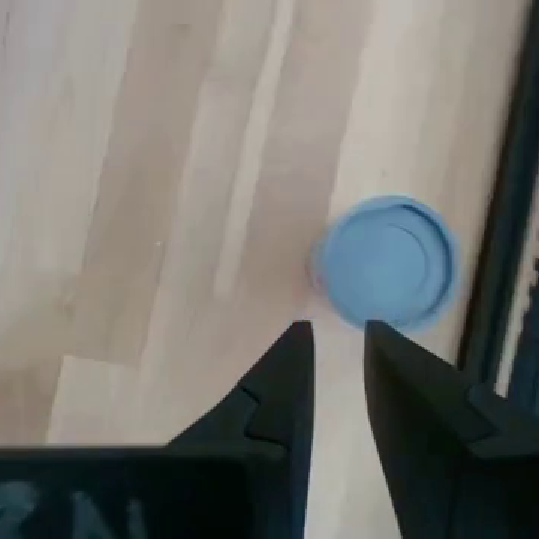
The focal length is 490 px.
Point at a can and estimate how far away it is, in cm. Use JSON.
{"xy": [385, 262], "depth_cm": 22.1}
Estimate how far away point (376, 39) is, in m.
0.30
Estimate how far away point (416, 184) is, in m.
0.30
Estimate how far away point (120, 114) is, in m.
0.29
